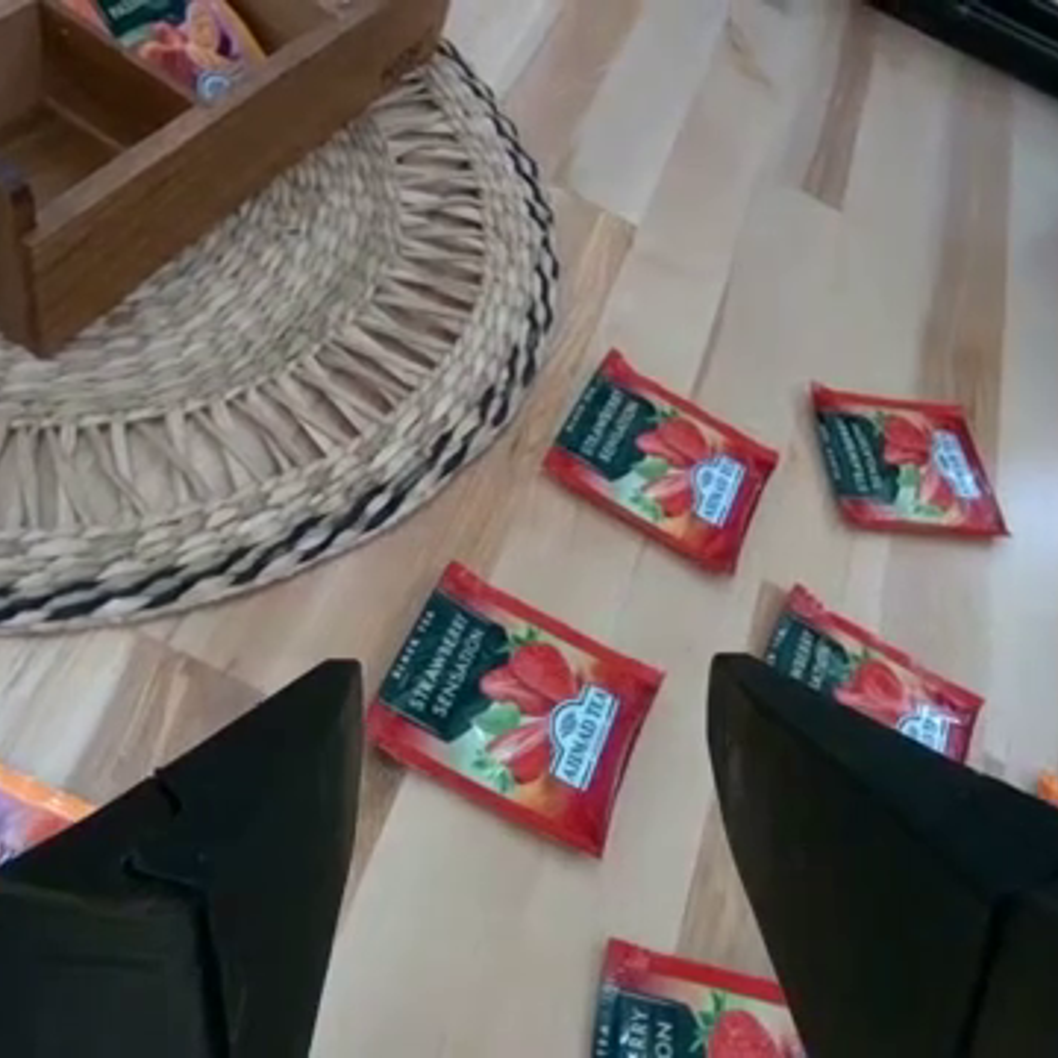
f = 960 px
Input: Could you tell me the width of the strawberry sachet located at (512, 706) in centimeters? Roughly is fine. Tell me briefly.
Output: About 7 centimeters across.
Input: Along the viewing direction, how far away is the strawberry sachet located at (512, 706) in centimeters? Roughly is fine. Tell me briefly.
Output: About 28 centimeters.
